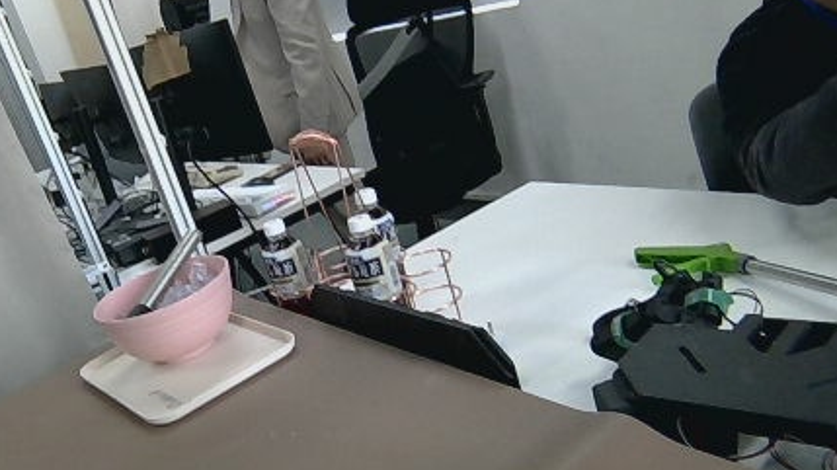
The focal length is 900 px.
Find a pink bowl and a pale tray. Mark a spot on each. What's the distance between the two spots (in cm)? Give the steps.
Pink bowl: pixel (174, 332), depth ≈ 117.7 cm
Pale tray: pixel (160, 391), depth ≈ 115.6 cm
Offset in the image plane ≈ 7.6 cm
Depth offset = 117.7 − 115.6 = 2.1 cm
Straight-line distance = √(offset in the image plane² + depth offset²) = √(7.6² + 2.1²) = 7.9 cm
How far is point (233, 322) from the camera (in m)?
1.283
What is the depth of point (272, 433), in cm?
96.0
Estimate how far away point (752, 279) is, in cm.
111.3
